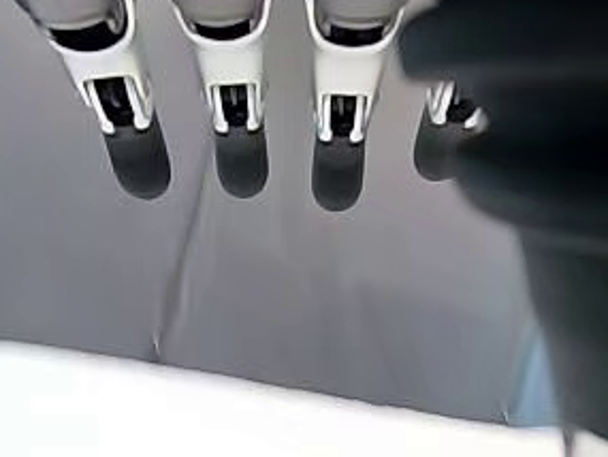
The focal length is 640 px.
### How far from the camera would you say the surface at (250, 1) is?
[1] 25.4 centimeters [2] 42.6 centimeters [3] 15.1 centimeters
3

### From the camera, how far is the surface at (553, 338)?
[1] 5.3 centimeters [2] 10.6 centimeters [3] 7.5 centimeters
3

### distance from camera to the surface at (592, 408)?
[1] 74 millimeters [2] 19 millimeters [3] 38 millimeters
1

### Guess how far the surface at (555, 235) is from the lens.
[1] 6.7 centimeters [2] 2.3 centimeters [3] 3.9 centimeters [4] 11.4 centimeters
1

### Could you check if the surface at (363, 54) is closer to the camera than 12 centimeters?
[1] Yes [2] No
2

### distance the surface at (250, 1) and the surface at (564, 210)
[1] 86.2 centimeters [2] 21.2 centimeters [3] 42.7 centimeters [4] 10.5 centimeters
4

